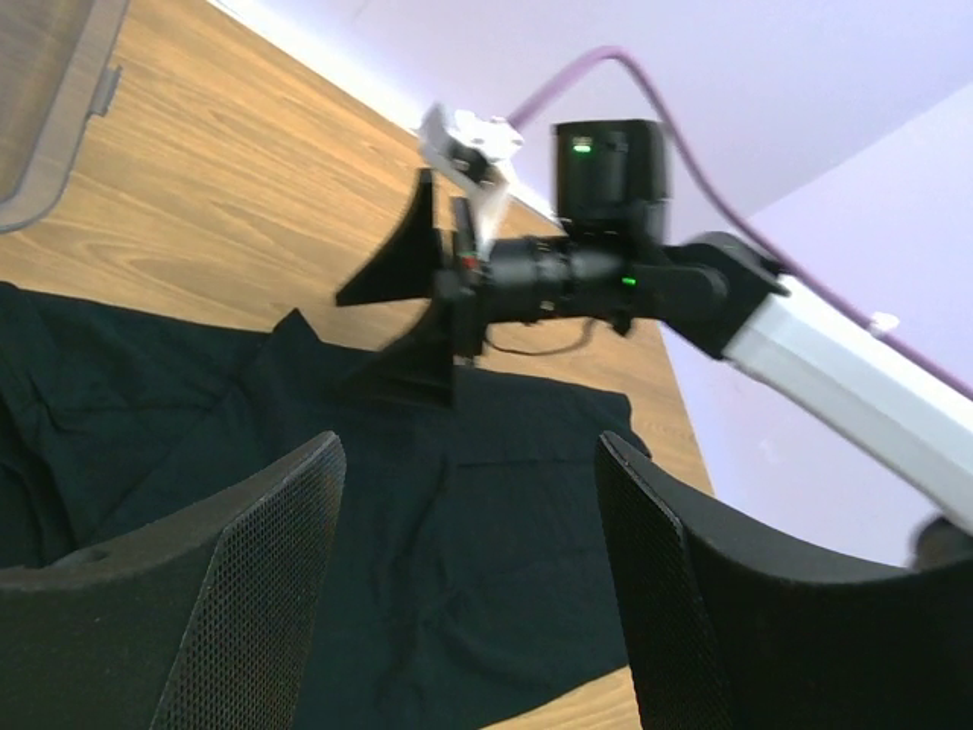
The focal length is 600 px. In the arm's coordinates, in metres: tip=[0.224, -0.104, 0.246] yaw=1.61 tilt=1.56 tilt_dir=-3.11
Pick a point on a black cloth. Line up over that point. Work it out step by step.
Black cloth: at (467, 607)
Where the gripper would land: (127, 629)
Error right in the image ≈ 0.221 m
Error up in the image ≈ 0.058 m
Image right, in the arm's axes = (cos(yaw), sin(yaw)) = (cos(1.61), sin(1.61)) = (-0.039, 0.999)
Image up, in the arm's axes = (-sin(yaw), cos(yaw)) = (-0.999, -0.039)
Move = error right * image right + error up * image up = 0.221 * (-0.039, 0.999) + 0.058 * (-0.999, -0.039) = (-0.067, 0.219) m
New position = tip + move = (0.224, -0.104) + (-0.067, 0.219) = (0.157, 0.115) m
Length of the move = sqrt((-0.067)^2 + 0.219^2) = 0.229 m
Lined up already (within 0.02 m)? 0.229 >= 0.02, so no
